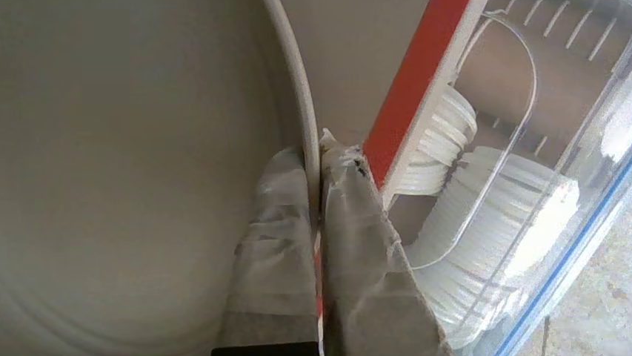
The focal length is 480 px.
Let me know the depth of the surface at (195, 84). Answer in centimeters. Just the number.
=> 13.4
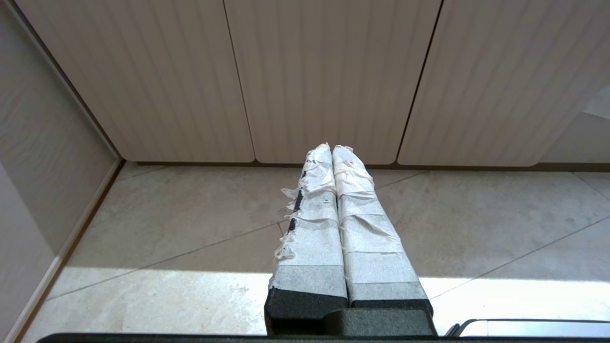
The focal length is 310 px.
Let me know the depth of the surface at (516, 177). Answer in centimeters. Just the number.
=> 96.9
